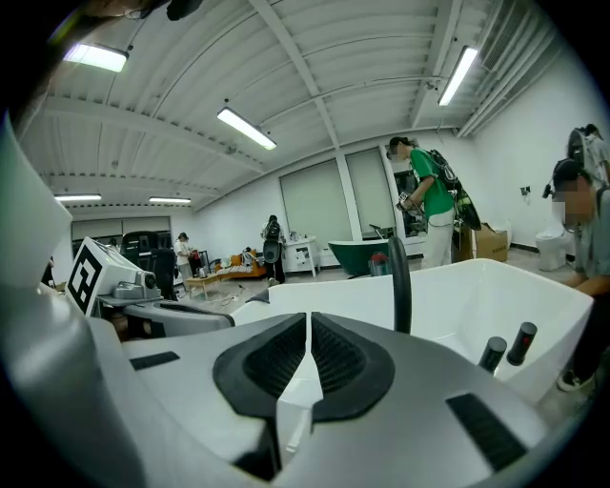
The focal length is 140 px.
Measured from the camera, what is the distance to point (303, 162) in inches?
130.72

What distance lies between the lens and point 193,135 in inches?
64.66

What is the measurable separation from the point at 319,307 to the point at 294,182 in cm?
334.6

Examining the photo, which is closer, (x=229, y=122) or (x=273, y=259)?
(x=229, y=122)

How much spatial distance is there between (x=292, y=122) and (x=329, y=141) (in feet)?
3.398

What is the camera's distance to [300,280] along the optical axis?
9.475 ft

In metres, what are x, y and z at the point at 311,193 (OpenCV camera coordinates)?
(0.094, -1.223, 3.438)

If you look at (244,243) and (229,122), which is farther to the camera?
(244,243)

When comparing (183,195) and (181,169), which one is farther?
(183,195)

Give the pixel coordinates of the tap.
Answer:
(399,276)

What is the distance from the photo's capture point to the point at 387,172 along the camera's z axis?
272.4cm

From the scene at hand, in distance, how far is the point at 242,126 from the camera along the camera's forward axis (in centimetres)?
161.2

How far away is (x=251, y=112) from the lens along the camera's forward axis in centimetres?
168.9

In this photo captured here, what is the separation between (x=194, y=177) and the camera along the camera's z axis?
118.10 inches

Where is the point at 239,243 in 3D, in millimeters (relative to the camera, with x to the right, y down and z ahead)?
(-2141, 35, 4296)

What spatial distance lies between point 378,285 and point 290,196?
3299 mm

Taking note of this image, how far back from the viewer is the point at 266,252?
9.026 ft

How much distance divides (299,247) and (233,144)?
2.343 meters
